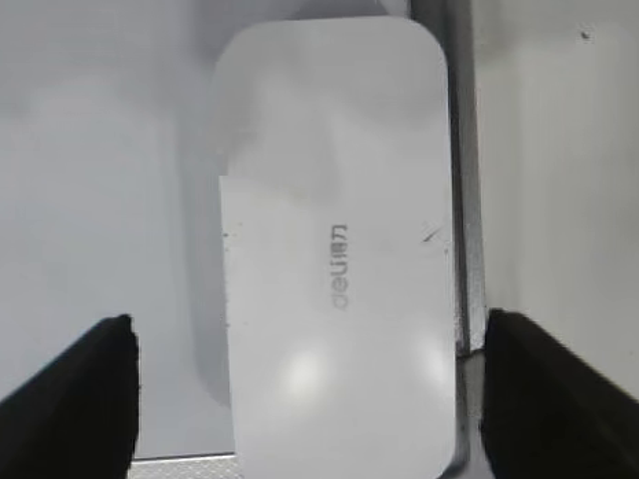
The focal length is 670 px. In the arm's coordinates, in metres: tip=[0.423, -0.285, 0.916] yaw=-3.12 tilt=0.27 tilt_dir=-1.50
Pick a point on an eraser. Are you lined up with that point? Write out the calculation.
Eraser: at (337, 257)
Spot straight below the gripper: (306, 280)
Error right in the picture ≈ 0.008 m
Error up in the picture ≈ 0.006 m
Picture right, in the arm's axes = (cos(yaw), sin(yaw)) = (cos(-3.12), sin(-3.12)) = (-1.000, -0.022)
Picture up, in the arm's axes = (-sin(yaw), cos(yaw)) = (0.022, -1.000)
Move = error right · picture right + error up · picture up = 0.008 · (-1.000, -0.022) + 0.006 · (0.022, -1.000) = (-0.008, -0.006) m
Goal = tip + move = (0.423, -0.285) + (-0.008, -0.006) = (0.415, -0.291) m
Distance to move = √((-0.008)² + (-0.006)²) = 0.010 m
Lined up (within 0.02 m)? 0.010 < 0.02, so yes
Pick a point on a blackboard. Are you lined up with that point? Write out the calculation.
Blackboard: at (37, 187)
Spot straight below the gripper: (306, 280)
Error right in the picture ≈ -0.083 m
Error up in the picture ≈ 0.021 m
Picture right, in the arm's axes = (cos(yaw), sin(yaw)) = (cos(-3.12), sin(-3.12)) = (-1.000, -0.022)
Picture up, in the arm's axes = (-sin(yaw), cos(yaw)) = (0.022, -1.000)
Move = error right · picture right + error up · picture up = -0.083 · (-1.000, -0.022) + 0.021 · (0.022, -1.000) = (0.083, -0.019) m
Goal = tip + move = (0.423, -0.285) + (0.083, -0.019) = (0.506, -0.304) m
Distance to move = √(0.083² + (-0.019)²) = 0.085 m
Lined up (within 0.02 m)? 0.085 ≥ 0.02, so no
